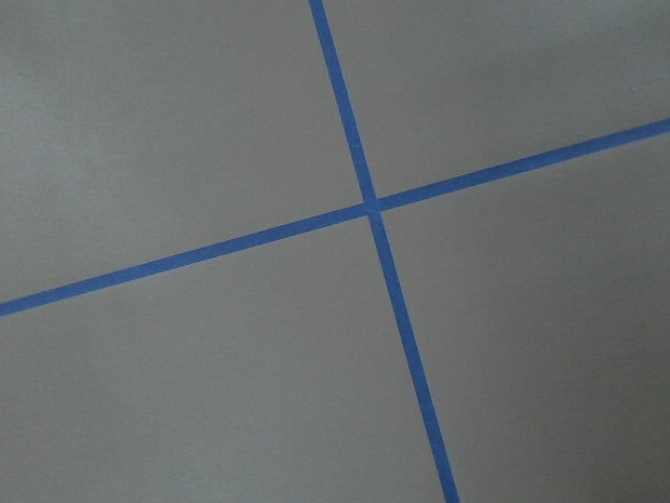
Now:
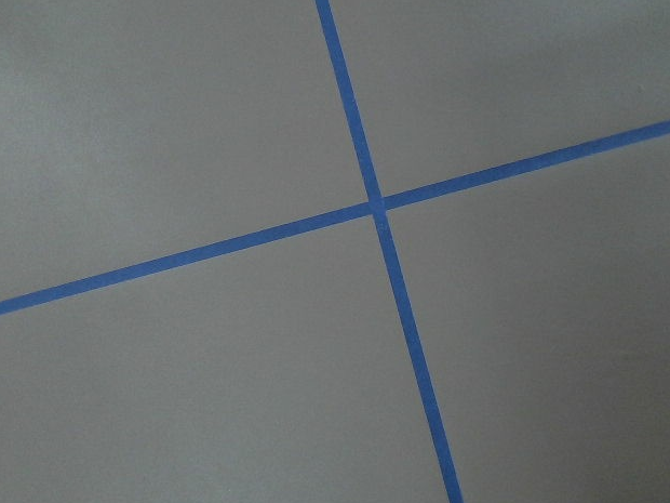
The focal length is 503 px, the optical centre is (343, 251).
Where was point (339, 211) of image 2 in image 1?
[335, 212]
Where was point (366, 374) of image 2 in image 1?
[363, 374]
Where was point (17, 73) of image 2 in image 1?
[16, 77]
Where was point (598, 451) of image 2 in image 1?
[593, 449]
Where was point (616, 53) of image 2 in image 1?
[608, 55]
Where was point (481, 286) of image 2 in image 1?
[476, 285]
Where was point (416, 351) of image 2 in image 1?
[412, 350]
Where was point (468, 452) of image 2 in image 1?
[464, 451]
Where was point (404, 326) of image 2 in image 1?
[400, 325]
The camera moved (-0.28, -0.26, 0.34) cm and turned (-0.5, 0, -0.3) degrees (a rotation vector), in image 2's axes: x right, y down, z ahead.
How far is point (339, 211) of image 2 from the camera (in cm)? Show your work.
Match in image 1: (335, 212)
Lens distortion: small
With the camera's turn undone = (335, 212) rotated by (0.5, 0, 0.3) degrees = (335, 208)
Disparity in x = 335 - 339 = -4 px, too small to triangulate
Depth by eye ~ 37.6 cm
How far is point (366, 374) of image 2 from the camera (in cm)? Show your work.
Match in image 1: (363, 374)
Lens distortion: small
With the camera's turn undone = (363, 374) rotated by (0.5, 0, 0.3) degrees = (362, 369)
Disparity in y = 369 - 374 = -5 px, too small to triangulate
Depth by eye ~ 37.0 cm
